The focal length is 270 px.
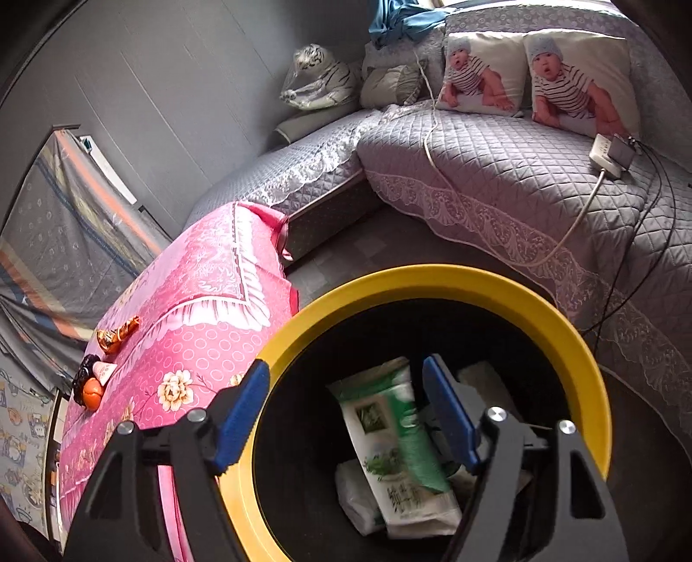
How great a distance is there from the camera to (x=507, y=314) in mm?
161

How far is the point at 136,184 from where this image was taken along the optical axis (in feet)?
4.492

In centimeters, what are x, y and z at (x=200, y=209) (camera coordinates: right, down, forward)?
(-85.1, -49.3, 133.0)

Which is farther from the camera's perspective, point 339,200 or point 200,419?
point 339,200

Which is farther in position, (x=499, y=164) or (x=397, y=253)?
(x=397, y=253)

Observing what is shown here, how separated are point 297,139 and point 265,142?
384 mm

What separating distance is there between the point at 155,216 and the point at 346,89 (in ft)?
5.431

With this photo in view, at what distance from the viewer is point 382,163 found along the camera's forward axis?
2.752 feet

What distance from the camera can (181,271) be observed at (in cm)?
38.2

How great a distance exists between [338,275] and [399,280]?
90.8 centimetres

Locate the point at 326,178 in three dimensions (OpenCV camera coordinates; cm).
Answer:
(-8.1, -47.0, 100.5)

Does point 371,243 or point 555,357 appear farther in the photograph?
point 371,243

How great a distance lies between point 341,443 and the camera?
0.841 ft

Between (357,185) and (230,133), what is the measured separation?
3.894 feet

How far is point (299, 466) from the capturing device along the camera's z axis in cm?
22.1

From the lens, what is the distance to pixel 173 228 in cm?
169.6

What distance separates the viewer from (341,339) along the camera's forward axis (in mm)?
238

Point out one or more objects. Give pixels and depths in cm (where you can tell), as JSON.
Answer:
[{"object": "blurred green-and-white packet", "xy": [398, 445]}, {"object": "yellow-rimmed bin", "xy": [432, 281], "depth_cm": 19.7}]
